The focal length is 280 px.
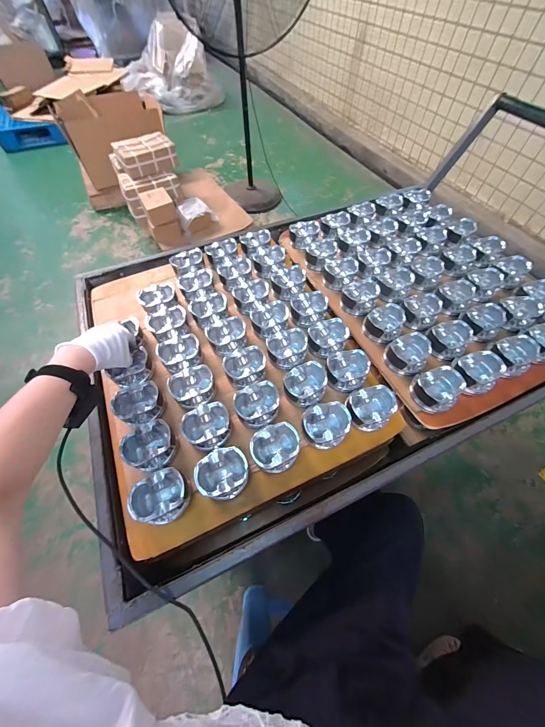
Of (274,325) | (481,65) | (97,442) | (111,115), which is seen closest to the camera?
(97,442)

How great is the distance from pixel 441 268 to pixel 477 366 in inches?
10.49

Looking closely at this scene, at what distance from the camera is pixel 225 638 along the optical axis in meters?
0.83

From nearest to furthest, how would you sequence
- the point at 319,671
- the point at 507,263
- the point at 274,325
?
the point at 319,671, the point at 274,325, the point at 507,263

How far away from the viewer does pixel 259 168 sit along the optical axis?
2001 mm

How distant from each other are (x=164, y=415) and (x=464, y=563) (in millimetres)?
1074

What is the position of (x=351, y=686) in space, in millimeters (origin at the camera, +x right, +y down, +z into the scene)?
(108, 442, 378)

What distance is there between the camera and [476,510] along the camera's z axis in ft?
3.32

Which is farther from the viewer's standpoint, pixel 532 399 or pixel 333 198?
pixel 333 198

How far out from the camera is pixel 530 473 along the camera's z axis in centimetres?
108.0

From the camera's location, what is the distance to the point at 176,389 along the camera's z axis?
535 millimetres

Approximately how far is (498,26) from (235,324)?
7.490ft

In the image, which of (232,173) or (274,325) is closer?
(274,325)

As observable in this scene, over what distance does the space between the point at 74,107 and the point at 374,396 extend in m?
2.55

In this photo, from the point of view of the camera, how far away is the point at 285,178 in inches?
87.11

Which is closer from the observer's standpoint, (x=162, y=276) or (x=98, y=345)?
(x=98, y=345)

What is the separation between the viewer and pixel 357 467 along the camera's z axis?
23.10 inches

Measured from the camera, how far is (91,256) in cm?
180.7

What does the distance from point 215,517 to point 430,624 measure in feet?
2.85

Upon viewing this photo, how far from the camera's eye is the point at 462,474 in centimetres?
107.3

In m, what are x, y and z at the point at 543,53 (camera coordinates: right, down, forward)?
(1.333, -1.525, 1.359)

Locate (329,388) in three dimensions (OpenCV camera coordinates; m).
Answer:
(0.114, 0.049, 0.553)

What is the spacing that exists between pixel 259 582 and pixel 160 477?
730mm
